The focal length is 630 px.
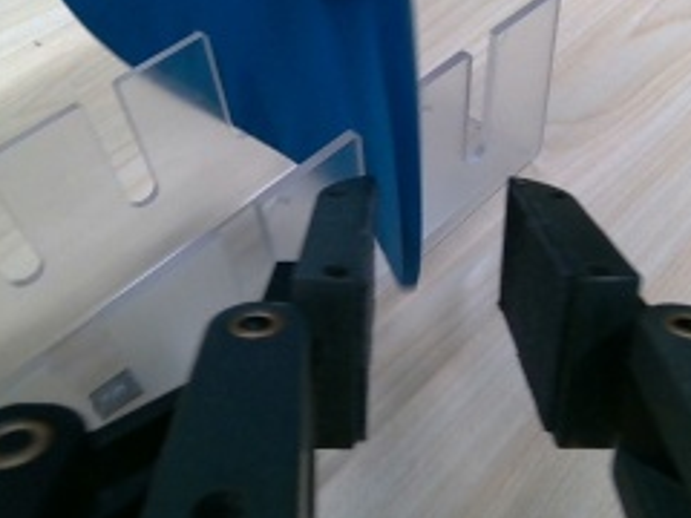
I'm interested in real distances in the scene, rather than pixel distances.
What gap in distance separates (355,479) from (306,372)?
0.105m

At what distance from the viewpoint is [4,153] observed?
15.8 centimetres

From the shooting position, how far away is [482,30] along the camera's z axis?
10.59 inches

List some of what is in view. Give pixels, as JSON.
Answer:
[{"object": "clear slotted rack", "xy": [226, 162]}]

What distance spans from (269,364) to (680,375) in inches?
1.74

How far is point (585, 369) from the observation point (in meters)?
0.082

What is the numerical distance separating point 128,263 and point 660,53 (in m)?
0.220

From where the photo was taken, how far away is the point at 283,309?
0.079 metres

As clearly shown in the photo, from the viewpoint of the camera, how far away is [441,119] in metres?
0.164

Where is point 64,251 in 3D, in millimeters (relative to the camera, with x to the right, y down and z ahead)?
(-80, -2, 187)

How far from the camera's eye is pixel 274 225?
129 mm

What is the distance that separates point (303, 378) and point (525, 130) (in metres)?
0.157

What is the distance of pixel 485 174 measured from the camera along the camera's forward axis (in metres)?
0.198

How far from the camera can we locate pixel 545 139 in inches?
8.85

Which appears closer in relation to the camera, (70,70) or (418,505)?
(418,505)

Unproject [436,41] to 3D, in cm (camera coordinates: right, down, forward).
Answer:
(4.0, -9.5, 26.8)

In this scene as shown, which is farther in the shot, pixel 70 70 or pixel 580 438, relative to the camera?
pixel 70 70
